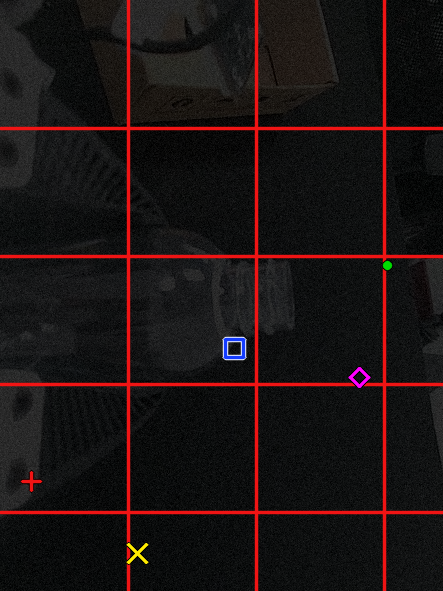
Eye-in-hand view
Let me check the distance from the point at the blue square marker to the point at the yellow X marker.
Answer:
12.5 centimetres.
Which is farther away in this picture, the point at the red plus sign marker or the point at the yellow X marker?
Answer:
The point at the yellow X marker.
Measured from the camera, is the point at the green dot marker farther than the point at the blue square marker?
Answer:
Yes.
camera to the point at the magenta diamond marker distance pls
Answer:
33.4 centimetres.
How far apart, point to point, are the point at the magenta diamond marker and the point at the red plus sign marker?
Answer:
29.5 centimetres.
